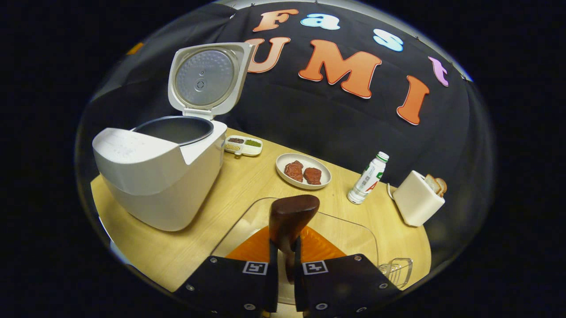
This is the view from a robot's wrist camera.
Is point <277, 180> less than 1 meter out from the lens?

yes

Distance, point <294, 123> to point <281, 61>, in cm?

40.0 centimeters

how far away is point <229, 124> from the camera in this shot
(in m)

Around 0.836 meters.

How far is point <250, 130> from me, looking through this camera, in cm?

Maybe 80.5 centimeters.

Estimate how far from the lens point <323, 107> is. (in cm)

Looks like 61.7 centimeters.

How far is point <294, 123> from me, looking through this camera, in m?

Maybe 0.704 meters.

